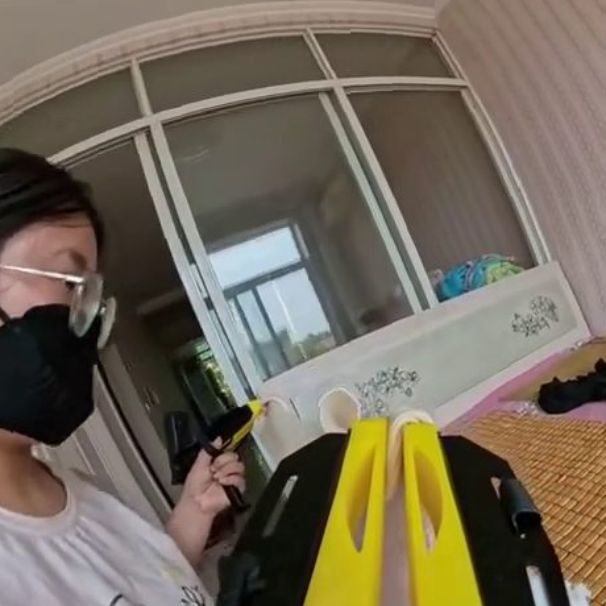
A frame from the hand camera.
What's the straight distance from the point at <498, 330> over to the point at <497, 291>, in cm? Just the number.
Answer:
22.9
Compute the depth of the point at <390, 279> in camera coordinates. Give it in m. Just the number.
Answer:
1.915
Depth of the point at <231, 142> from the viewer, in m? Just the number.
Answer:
1.922
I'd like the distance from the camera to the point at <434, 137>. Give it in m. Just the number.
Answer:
2.303
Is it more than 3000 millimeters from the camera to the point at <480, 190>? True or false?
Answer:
false
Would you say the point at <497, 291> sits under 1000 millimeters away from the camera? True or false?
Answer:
false
